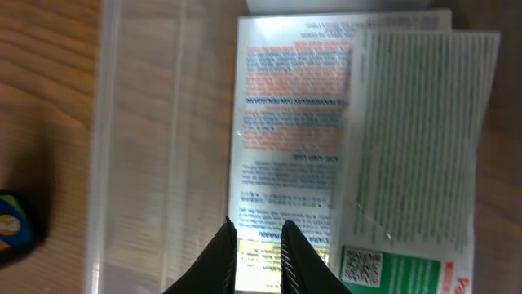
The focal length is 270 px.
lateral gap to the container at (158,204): left: 6.6 cm
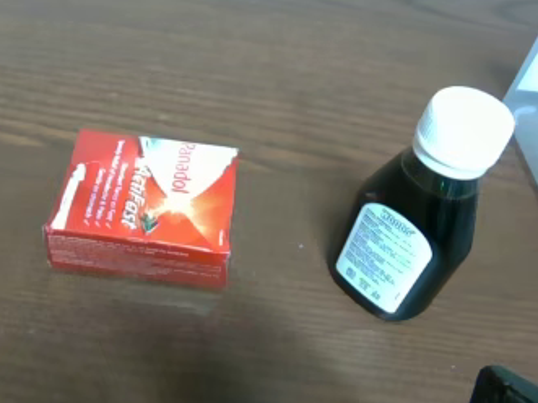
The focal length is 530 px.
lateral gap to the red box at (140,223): left: 3.0 cm
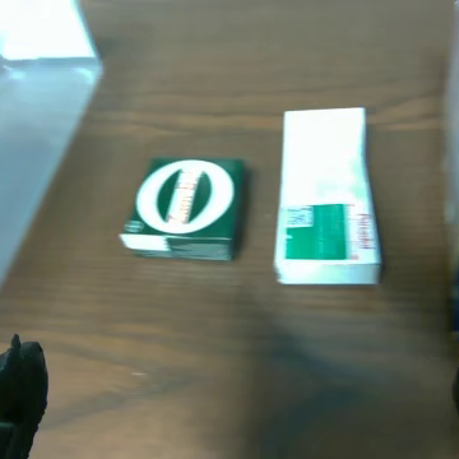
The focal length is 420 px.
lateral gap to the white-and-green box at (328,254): right: 3.9 cm
